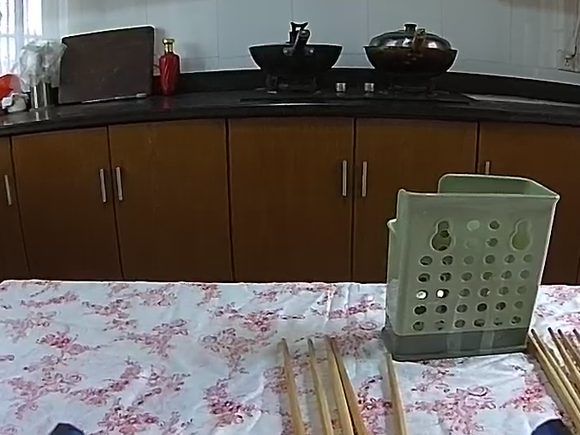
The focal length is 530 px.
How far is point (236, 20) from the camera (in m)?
1.899
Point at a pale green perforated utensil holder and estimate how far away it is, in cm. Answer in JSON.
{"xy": [468, 272], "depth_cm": 41.2}
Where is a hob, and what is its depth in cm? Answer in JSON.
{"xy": [371, 89], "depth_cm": 161.9}
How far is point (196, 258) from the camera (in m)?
1.670
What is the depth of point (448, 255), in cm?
40.1
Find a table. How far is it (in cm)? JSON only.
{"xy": [110, 374], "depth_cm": 40.7}
